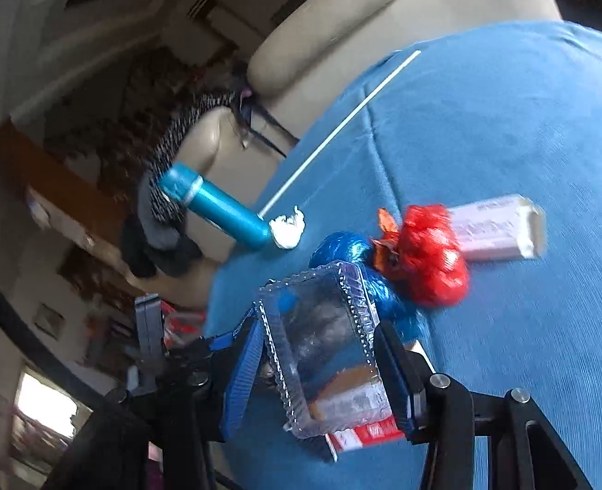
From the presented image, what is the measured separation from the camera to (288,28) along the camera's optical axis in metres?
0.55

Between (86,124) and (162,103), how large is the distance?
167.4 centimetres

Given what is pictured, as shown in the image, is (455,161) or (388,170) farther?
(388,170)

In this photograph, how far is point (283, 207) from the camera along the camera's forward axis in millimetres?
552

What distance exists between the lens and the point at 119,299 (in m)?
3.02

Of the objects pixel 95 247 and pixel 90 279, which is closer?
pixel 95 247

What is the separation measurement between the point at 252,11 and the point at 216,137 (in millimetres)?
4120

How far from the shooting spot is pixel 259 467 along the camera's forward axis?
249 mm

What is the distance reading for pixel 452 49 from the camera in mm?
397

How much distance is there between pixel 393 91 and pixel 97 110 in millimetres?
4976

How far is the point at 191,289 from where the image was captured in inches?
71.77

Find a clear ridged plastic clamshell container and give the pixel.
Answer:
(324, 340)

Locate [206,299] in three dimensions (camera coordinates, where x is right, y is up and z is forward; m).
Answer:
(-0.695, -0.398, 1.981)

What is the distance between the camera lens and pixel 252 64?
25.93 inches

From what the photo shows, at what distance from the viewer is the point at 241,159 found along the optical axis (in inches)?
34.44

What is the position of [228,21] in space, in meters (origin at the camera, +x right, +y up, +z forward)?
(-1.208, 3.575, 3.410)

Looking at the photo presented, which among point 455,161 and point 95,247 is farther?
point 95,247

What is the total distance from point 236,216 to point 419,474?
18.25 inches
